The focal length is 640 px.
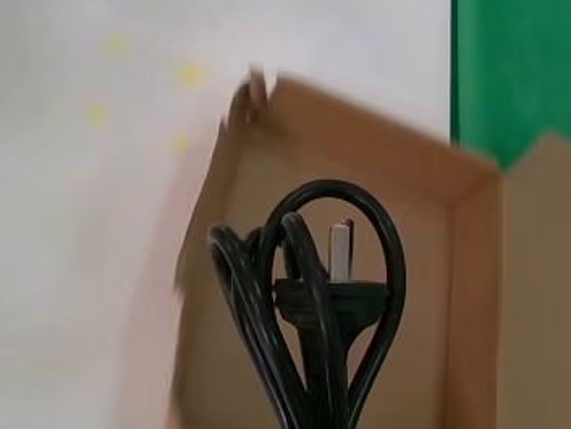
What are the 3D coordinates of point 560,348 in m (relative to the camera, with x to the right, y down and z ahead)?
(0.181, 0.088, 0.409)

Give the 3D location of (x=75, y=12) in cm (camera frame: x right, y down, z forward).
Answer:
(-14.1, -13.5, 43.5)

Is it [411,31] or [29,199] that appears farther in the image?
[411,31]

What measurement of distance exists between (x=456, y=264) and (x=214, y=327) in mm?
182

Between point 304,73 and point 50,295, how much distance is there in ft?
0.820

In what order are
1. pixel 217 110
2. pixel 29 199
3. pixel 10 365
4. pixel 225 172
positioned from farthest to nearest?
pixel 217 110 > pixel 225 172 > pixel 29 199 > pixel 10 365

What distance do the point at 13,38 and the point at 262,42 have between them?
0.571ft

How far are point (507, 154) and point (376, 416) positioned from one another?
0.802 feet

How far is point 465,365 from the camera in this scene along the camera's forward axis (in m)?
0.396

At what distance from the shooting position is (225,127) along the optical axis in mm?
390

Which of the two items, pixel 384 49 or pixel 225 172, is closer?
pixel 225 172

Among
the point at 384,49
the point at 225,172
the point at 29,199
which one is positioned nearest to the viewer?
the point at 29,199

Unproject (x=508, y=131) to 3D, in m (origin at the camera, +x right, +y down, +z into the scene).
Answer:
(0.182, -0.067, 0.520)

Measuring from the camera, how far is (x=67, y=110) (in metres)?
0.401

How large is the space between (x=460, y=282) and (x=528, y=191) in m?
0.081

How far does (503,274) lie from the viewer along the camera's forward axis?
40.4 centimetres

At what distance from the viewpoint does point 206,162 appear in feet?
1.384

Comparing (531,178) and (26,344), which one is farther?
(531,178)

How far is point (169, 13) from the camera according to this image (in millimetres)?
465

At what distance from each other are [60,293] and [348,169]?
0.709 feet

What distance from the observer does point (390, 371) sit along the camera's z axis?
39.8 cm

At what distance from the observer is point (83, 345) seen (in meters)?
0.344

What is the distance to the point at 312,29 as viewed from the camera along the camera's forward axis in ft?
1.674
